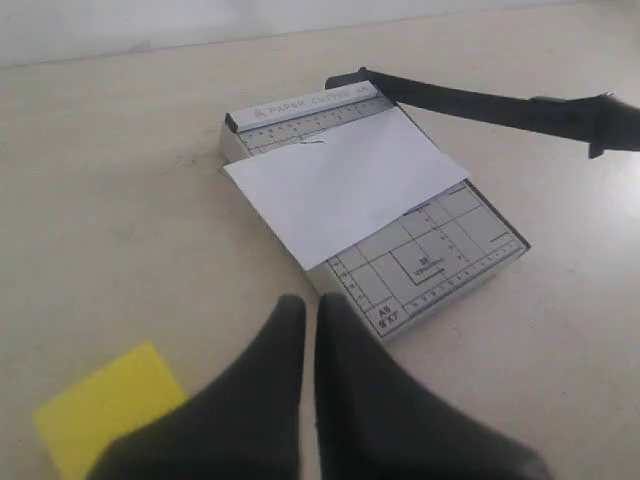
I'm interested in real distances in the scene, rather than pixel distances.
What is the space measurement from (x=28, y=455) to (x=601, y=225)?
1.687 feet

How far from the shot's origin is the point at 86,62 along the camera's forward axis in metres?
0.477

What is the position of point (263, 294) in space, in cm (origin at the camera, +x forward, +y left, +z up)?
(37.1, 4.1, -5.8)

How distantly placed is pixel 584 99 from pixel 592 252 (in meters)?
0.176

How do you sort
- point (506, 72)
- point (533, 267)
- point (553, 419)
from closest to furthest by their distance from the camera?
point (553, 419)
point (533, 267)
point (506, 72)

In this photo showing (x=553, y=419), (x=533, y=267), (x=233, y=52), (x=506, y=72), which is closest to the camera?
(x=553, y=419)

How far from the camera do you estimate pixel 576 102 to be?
0.365 m

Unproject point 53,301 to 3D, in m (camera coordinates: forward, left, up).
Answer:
(0.336, 0.179, -0.057)

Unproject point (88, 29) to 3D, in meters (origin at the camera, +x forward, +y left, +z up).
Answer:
(0.453, 0.209, 0.171)

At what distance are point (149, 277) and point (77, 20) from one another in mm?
249

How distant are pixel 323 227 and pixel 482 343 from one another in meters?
0.151

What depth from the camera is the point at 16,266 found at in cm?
34.5

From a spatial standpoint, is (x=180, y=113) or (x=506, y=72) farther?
(x=506, y=72)

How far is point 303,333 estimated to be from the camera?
9.4cm

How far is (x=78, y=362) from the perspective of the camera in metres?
0.315

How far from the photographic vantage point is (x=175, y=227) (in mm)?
392

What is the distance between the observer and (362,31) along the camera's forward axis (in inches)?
24.91

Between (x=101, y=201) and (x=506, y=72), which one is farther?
(x=506, y=72)

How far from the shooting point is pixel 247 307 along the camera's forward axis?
0.362 m

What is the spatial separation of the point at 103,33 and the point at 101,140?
0.365 feet

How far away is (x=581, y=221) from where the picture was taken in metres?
0.495

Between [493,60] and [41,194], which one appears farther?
[493,60]

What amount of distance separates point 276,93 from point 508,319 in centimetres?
31.5
